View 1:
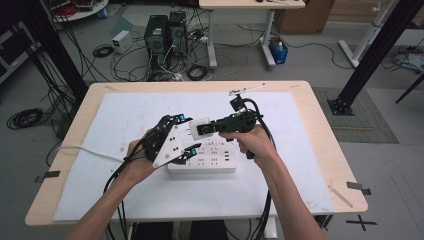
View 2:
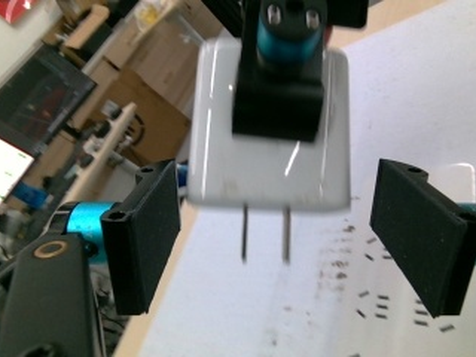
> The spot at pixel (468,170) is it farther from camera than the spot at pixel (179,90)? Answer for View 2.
No.
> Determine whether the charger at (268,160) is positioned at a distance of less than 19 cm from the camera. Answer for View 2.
Yes.
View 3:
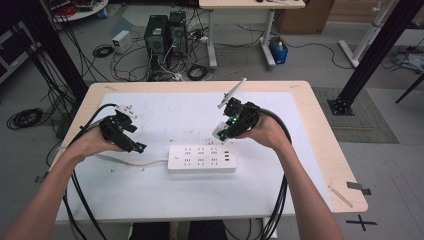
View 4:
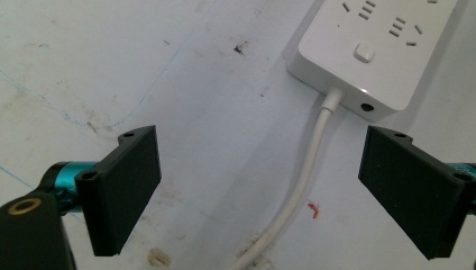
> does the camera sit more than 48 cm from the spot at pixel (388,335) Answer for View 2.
No.
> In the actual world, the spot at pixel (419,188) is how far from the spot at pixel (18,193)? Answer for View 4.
Roughly 23.3 cm.
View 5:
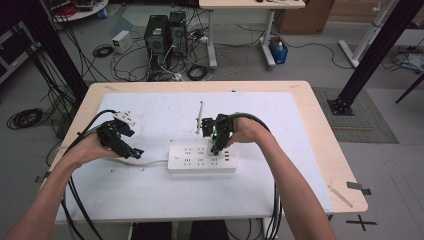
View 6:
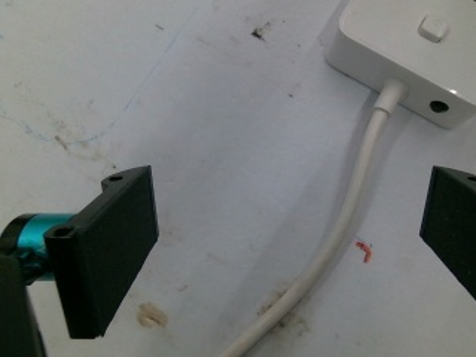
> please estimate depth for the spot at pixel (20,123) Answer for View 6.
Roughly 19.0 cm.
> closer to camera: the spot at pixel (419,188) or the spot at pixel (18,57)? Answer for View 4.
The spot at pixel (419,188).
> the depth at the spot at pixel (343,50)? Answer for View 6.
Roughly 16.6 cm.
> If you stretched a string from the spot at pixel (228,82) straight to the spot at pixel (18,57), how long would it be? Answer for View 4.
Roughly 16.6 cm.
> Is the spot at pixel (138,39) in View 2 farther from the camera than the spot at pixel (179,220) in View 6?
Yes.
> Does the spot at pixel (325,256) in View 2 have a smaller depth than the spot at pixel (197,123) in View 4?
No.
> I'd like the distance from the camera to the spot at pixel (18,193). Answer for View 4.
Roughly 17.1 cm.
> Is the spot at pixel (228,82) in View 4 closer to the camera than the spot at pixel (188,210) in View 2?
Yes.
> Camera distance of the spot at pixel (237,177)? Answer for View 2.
Roughly 13.2 cm.
